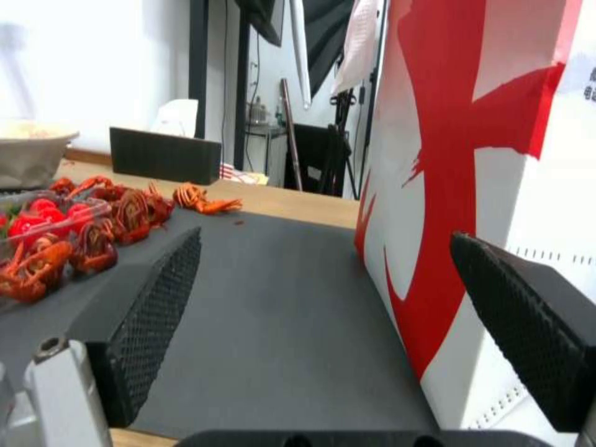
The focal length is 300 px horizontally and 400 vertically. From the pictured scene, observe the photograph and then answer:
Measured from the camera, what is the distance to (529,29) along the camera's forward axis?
0.139 metres

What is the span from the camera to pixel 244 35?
127.3cm

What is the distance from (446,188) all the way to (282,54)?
2.730 metres

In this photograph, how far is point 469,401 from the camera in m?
0.161

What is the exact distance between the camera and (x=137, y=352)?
0.077 meters

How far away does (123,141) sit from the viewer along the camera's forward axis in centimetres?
68.1

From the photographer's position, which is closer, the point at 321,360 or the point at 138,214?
the point at 321,360

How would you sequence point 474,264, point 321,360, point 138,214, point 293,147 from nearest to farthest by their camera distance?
1. point 474,264
2. point 321,360
3. point 138,214
4. point 293,147

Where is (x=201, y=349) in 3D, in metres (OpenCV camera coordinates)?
(-0.075, 0.071, 0.228)

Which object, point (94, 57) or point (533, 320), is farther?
point (94, 57)

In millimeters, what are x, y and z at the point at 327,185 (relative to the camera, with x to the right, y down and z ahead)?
(212, -227, 2279)

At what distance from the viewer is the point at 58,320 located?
0.234 metres

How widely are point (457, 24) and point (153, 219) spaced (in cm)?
39.3

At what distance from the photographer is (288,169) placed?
280.7 centimetres

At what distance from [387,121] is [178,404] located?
9.62 inches

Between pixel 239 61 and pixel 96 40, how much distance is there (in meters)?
0.653

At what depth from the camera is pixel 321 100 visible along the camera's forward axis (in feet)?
8.936

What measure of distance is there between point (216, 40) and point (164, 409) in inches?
40.07

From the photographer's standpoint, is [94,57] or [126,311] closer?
[126,311]

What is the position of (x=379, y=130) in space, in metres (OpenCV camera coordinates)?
(0.083, -0.074, 0.310)

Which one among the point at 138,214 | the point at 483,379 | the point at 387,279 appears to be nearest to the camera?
the point at 483,379

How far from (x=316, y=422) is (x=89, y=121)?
0.838 meters

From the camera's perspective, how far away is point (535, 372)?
8.0cm
